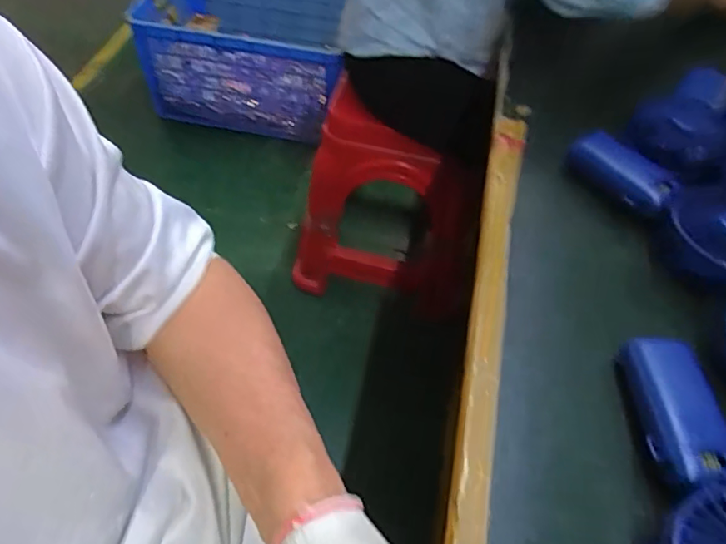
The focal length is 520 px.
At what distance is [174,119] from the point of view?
1.549 metres

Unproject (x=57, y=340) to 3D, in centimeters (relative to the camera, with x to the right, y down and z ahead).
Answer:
(-14.7, 3.3, 24.8)

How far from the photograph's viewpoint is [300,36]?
151.0 centimetres

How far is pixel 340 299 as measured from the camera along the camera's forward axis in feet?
3.823

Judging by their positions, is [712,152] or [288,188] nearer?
[712,152]

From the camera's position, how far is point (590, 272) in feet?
1.368

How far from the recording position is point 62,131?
9.27 inches

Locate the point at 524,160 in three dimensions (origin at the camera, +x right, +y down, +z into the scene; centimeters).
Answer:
(14.8, -10.3, 48.3)

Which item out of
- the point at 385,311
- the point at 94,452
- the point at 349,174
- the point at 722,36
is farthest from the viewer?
the point at 385,311

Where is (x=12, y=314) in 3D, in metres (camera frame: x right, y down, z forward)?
(-0.150, 0.018, 0.220)

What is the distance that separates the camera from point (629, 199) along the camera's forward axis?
1.433 ft

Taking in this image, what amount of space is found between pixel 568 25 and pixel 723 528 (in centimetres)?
57.8

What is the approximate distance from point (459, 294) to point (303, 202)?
0.521 meters

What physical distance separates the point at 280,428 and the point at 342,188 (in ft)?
2.608

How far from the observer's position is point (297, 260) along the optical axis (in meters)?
1.210

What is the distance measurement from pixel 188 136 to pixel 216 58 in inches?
10.44

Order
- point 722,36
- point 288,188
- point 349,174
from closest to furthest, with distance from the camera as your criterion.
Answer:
point 722,36
point 349,174
point 288,188

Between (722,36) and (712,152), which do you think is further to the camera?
(722,36)

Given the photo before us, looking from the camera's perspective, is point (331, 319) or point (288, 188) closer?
point (331, 319)

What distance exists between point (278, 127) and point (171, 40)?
0.362 metres

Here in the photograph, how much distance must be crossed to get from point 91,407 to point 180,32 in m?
1.335

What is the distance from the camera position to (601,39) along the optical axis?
0.654 meters

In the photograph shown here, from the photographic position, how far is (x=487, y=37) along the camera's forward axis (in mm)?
707
